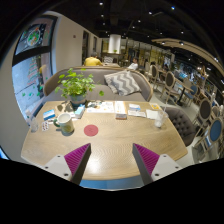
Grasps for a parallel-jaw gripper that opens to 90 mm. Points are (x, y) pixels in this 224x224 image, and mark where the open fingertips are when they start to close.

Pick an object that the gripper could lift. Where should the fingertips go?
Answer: [[58, 124], [72, 118]]

